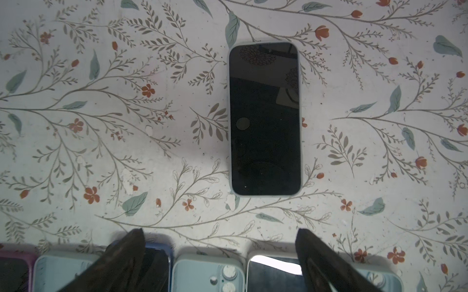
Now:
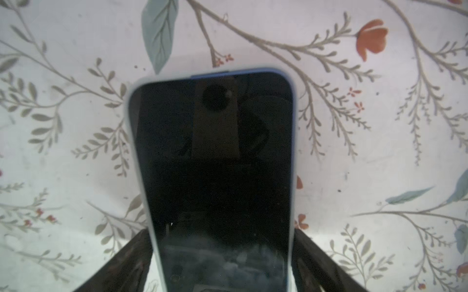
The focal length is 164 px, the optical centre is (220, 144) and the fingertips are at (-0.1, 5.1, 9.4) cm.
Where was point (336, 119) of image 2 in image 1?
[312, 66]
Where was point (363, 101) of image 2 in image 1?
[324, 58]
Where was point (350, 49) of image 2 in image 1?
[313, 36]
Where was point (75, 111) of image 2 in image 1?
[193, 64]
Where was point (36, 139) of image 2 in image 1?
[173, 76]
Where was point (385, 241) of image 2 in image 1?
[357, 137]
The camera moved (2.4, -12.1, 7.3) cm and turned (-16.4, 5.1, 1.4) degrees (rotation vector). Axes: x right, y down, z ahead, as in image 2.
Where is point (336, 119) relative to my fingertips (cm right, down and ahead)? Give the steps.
In image 1: (312, 66)
Lens distortion: small, but non-square pixels can throw off triangulation
Depth by eye ≈ 8.7 cm
Right of the camera = (x - centre x) × depth / focal length = (336 - 220) × 8.7 / 164 = 6.2 cm
Down from the camera = (y - centre y) × depth / focal length = (119 - 144) × 8.7 / 164 = -1.3 cm
Offset = (right, down, depth) - fingertips = (6.2, -1.3, 8.7) - (-0.1, 5.1, 9.4) = (6.3, -6.4, -0.7) cm
If I closed now, would that point be between the fingertips? no
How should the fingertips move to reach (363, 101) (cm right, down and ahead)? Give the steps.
In image 1: (324, 58)
Lens distortion: small, but non-square pixels can throw off triangulation
Depth by eye ≈ 8.6 cm
Right of the camera ≈ 7.5 cm
Down from the camera ≈ -2.1 cm
Offset = (right, down, depth) - fingertips = (7.5, -2.1, 8.6) - (-0.1, 5.1, 9.4) = (7.6, -7.2, -0.8) cm
If I closed now, would that point be between the fingertips? no
